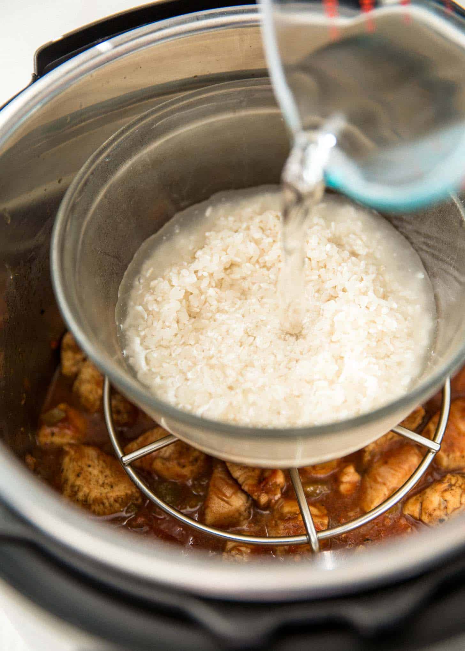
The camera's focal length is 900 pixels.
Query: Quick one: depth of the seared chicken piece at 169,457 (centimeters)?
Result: approximately 42.0 centimeters
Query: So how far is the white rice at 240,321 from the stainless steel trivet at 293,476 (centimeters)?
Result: approximately 7.2 centimeters
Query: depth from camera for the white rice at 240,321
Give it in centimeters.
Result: approximately 39.8 centimeters
